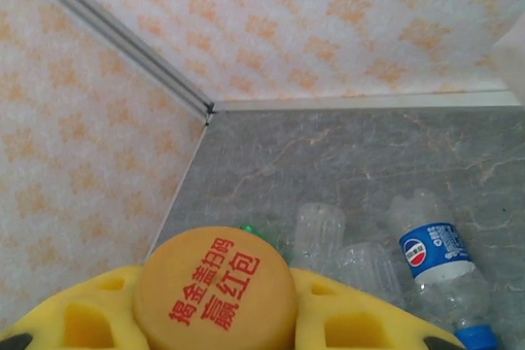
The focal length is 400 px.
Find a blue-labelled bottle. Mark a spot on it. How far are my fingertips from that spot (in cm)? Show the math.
Where the fingertips would meet: pixel (228, 291), depth: about 9.3 cm
Blue-labelled bottle: pixel (454, 292), depth: about 37.0 cm
Ahead = object depth - fingertip depth = 37.0 - 9.3 = 27.7 cm
Right of the fingertips: about 21.1 cm
Down from the fingertips: about 10.7 cm
Straight-line distance = sqrt(ahead^2 + right^2 + down^2) = sqrt(27.7^2 + 21.1^2 + 10.7^2) = 36.4 cm
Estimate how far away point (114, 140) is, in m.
0.770
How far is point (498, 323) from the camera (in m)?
0.376
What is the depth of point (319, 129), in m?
0.637
